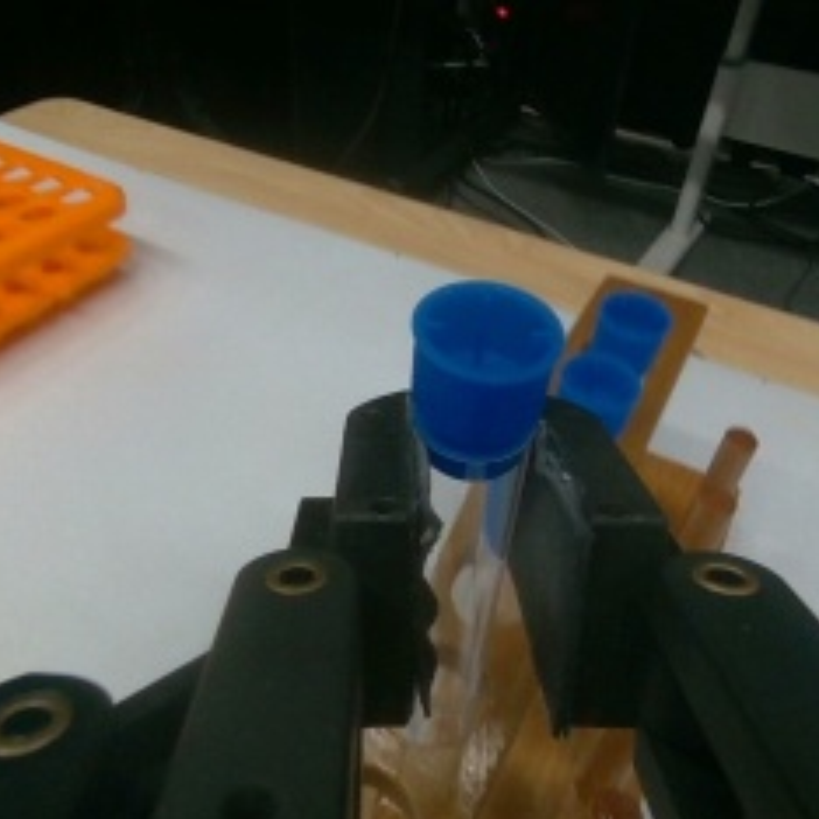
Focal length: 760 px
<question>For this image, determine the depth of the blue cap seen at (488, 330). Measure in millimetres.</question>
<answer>70 mm.</answer>
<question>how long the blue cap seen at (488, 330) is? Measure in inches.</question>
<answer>0.8 in.</answer>
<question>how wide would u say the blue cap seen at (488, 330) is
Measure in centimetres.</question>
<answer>1.2 cm.</answer>
